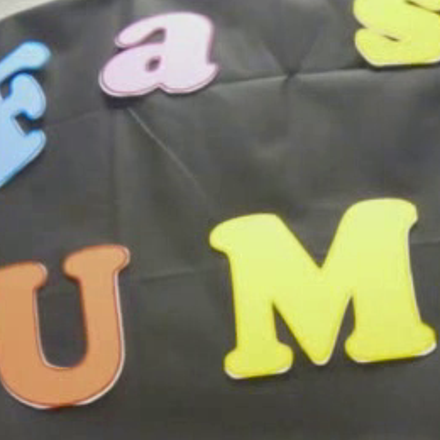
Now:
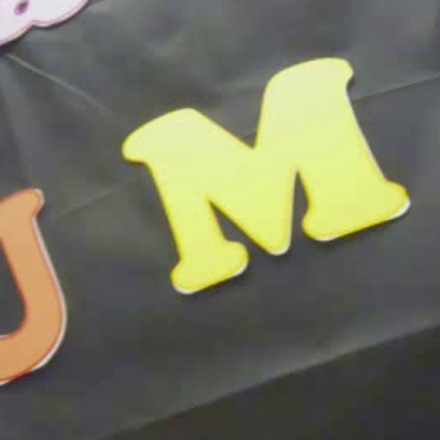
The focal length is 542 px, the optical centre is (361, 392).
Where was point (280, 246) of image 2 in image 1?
[322, 358]
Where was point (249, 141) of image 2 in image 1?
[318, 260]
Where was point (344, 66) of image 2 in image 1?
[411, 211]
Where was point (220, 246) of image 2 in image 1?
[272, 345]
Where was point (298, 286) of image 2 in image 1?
[329, 392]
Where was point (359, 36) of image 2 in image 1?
[432, 183]
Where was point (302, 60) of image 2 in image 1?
[379, 195]
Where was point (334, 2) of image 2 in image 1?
[419, 144]
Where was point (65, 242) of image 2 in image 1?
[138, 303]
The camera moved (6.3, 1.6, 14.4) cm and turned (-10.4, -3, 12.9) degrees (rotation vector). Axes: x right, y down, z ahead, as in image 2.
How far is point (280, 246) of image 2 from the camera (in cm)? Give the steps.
Match in image 1: (322, 358)
Lens distortion: too large to triangulate
Estimated depth ≈ 72.3 cm
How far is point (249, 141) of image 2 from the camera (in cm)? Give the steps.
Match in image 1: (318, 260)
Lens distortion: too large to triangulate
Estimated depth ≈ 68.5 cm
